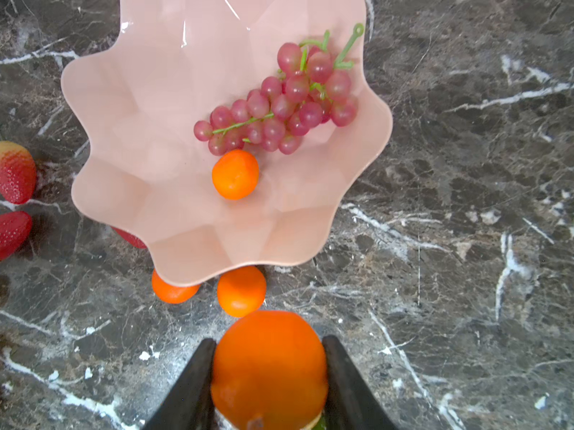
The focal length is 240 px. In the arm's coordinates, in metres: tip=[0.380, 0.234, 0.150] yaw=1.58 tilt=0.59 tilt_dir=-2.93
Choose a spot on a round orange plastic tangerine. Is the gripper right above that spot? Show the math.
Round orange plastic tangerine: at (269, 372)
Going straight down, the gripper lands at: (268, 349)
Offset right in the picture ≈ 0.003 m
Offset up in the picture ≈ 0.001 m
Picture right, in the arm's axes = (cos(yaw), sin(yaw)) = (cos(1.58), sin(1.58)) = (-0.009, 1.000)
Picture up, in the arm's axes = (-sin(yaw), cos(yaw)) = (-1.000, -0.009)
Move = offset right × picture right + offset up × picture up = 0.003 × (-0.009, 1.000) + 0.001 × (-1.000, -0.009) = (-0.001, 0.003) m
New position = tip + move = (0.380, 0.234) + (-0.001, 0.003) = (0.379, 0.237) m
Length of the move = √((-0.001)² + 0.003²) = 0.003 m
Lined up (within 0.02 m)? 0.003 < 0.02, so yes
